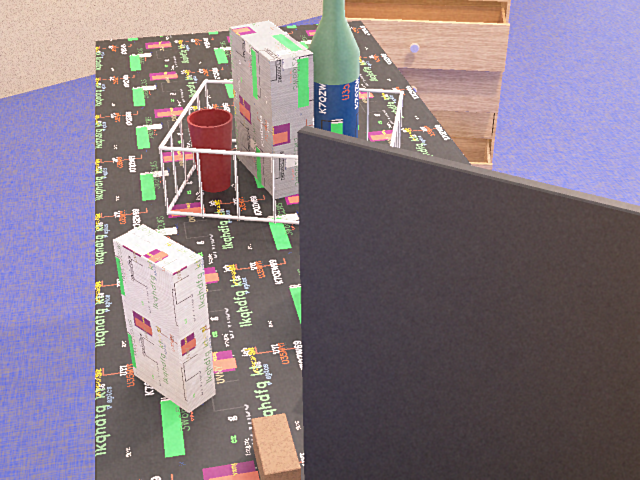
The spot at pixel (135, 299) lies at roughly 0.9 metres from the camera.
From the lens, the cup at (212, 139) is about 1.2 metres away.
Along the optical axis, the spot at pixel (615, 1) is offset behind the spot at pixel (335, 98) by 3.8 metres.
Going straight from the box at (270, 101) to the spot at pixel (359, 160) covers 0.8 metres.
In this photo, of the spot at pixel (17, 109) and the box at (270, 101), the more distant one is the spot at pixel (17, 109).
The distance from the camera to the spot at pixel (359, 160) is 0.5 metres.
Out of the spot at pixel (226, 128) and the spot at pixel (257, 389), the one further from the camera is the spot at pixel (226, 128).
